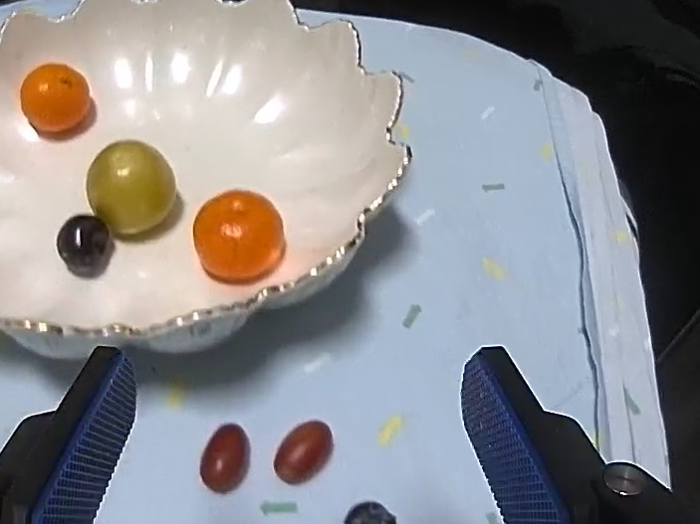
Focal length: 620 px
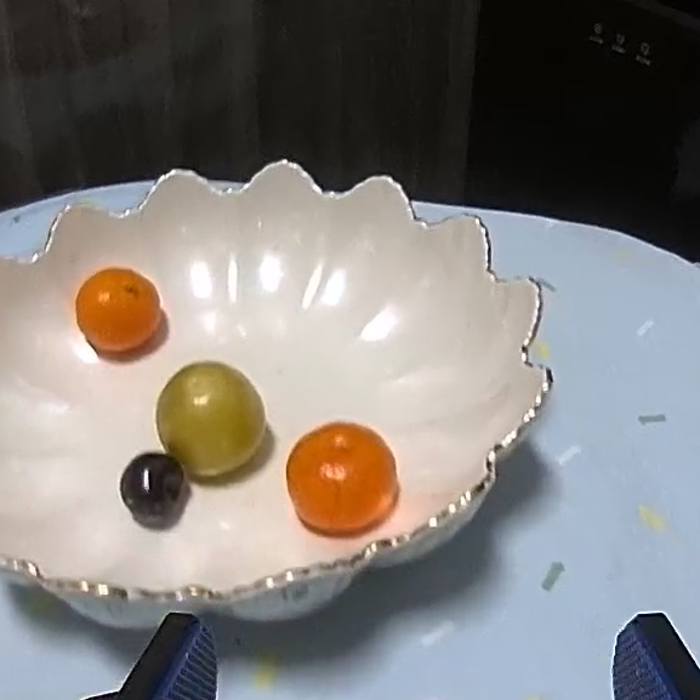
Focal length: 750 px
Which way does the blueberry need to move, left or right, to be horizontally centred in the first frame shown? right
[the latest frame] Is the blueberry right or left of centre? left
